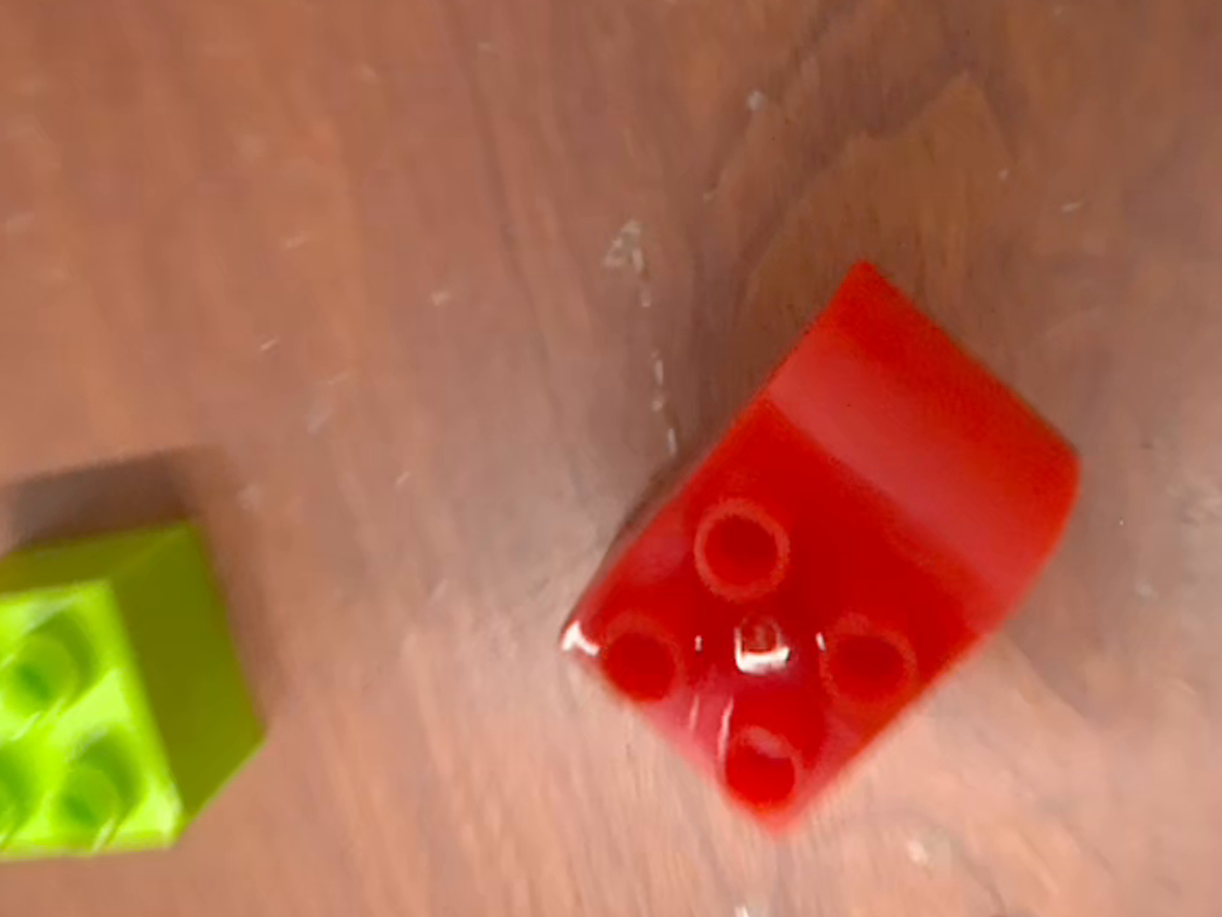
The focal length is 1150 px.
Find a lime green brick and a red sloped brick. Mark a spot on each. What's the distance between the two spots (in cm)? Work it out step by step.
Lime green brick: at (72, 687), depth: about 13.6 cm
Red sloped brick: at (818, 555), depth: about 11.2 cm
Difference across the image: about 8.7 cm
Depth difference = 13.6 - 11.2 = 2.4 cm
Distance = sqrt(difference across the image^2 + depth difference^2) = sqrt(8.7^2 + 2.4^2) = 9.0 cm
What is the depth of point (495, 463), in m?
0.143
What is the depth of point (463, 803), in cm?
15.5
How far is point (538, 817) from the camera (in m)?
0.153
